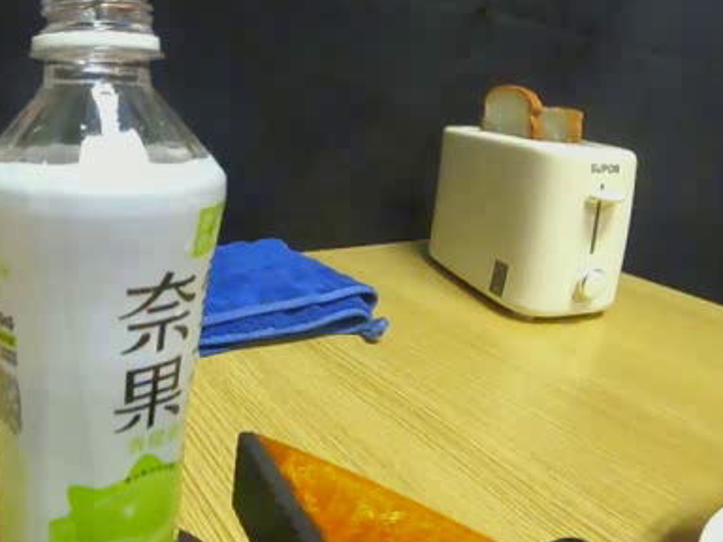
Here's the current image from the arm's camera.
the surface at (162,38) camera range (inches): 18.8
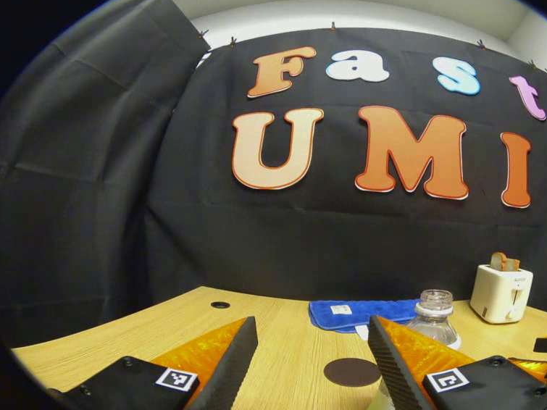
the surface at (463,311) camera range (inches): 17.0
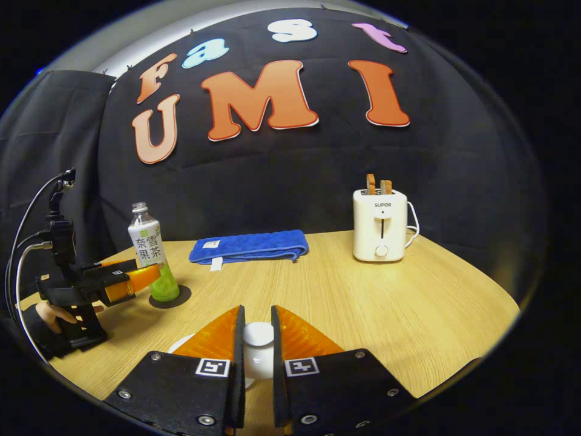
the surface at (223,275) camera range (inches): 17.1
